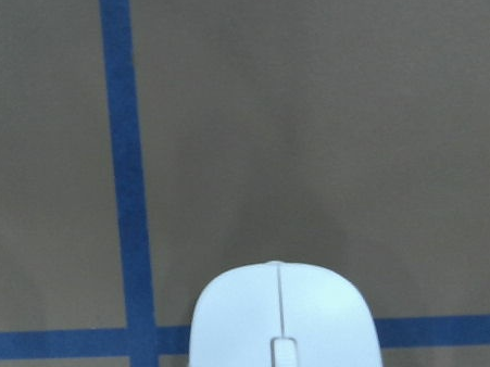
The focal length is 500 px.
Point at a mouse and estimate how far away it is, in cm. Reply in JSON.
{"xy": [285, 349], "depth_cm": 13.9}
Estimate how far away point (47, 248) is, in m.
0.171
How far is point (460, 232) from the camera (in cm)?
16.0
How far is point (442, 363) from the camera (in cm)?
16.3
